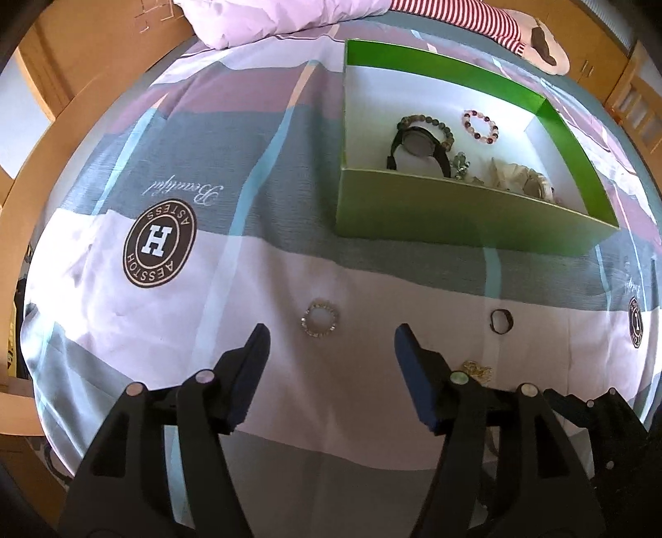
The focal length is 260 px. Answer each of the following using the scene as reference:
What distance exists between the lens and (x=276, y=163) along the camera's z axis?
207mm

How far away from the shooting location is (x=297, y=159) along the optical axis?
0.686 ft

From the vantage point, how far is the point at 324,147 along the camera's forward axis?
0.707ft

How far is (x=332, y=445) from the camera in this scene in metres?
0.131

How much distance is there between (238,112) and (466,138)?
259 mm

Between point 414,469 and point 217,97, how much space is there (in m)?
0.428

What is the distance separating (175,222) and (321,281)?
134 mm

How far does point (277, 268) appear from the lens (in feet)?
0.565

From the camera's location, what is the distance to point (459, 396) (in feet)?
0.216

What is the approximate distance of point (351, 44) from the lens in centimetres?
19.4

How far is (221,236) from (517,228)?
0.729ft

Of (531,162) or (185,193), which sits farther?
(531,162)

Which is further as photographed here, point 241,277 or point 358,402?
point 241,277

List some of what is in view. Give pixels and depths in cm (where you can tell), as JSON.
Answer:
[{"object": "pink pillow", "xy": [269, 20]}, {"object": "small sparkly ring bracelet", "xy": [319, 320]}, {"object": "green box", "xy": [455, 206], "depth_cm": 13.6}, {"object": "bedspread", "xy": [206, 289], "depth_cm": 16.6}, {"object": "gold chain", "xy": [477, 370]}, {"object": "striped plush toy", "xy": [496, 20]}]

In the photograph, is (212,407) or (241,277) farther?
(241,277)

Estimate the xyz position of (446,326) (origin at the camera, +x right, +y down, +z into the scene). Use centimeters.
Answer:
(8.0, 4.4, 16.1)

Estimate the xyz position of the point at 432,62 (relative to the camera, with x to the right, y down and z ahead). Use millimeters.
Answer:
(112, -223, 200)

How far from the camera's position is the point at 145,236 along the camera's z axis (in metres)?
0.180
